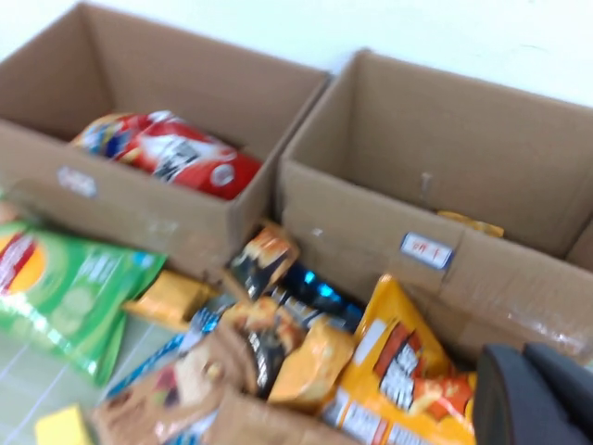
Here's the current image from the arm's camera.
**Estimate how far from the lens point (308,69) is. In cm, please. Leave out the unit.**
58.2

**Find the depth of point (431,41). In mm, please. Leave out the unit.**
514

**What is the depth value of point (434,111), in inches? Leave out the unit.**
21.2

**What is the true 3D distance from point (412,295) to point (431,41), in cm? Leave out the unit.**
23.3

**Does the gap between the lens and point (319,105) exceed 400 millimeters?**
yes

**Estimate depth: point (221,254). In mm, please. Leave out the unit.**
516

